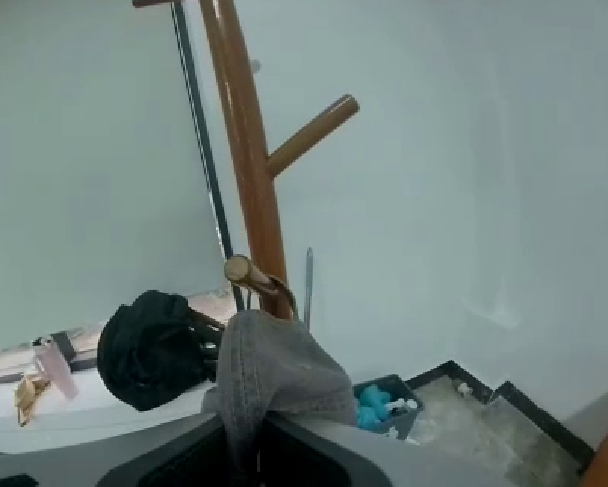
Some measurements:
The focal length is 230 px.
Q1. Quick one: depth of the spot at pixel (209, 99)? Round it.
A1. 0.68 m, roughly.

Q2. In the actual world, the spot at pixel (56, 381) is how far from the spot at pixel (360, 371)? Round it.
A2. Close to 1.22 m.

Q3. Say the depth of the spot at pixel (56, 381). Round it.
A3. Estimated at 0.44 m.

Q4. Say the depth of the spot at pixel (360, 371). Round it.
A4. About 0.80 m.

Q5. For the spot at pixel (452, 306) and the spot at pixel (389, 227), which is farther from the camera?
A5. I'd go with the spot at pixel (452, 306).

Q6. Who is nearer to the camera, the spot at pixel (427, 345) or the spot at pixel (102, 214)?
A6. The closer one is the spot at pixel (102, 214).

